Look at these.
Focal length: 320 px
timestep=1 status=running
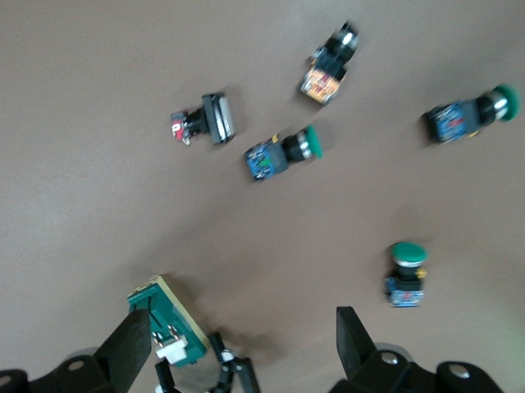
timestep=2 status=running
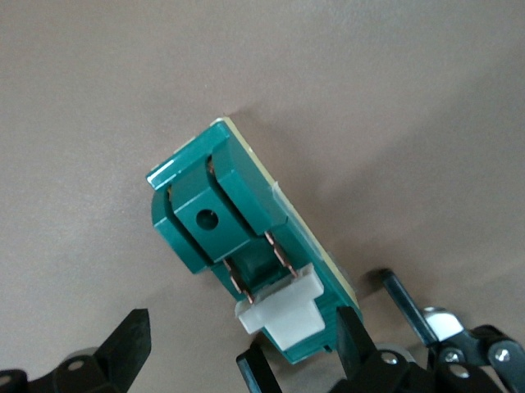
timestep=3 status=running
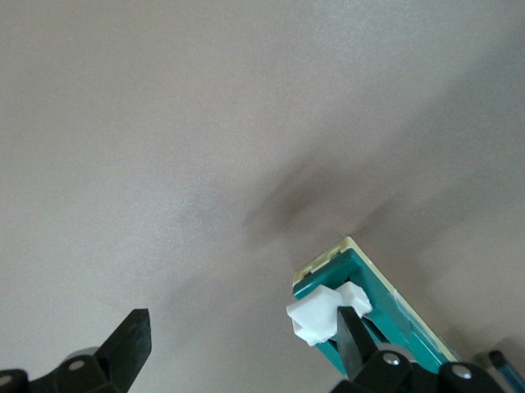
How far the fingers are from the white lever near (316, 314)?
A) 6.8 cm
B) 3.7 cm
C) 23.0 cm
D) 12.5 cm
B)
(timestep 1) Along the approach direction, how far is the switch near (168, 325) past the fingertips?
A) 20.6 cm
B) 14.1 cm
A)
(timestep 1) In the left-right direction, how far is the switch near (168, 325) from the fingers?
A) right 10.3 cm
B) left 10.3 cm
B)
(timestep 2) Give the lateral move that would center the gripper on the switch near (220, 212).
Left 0.6 cm
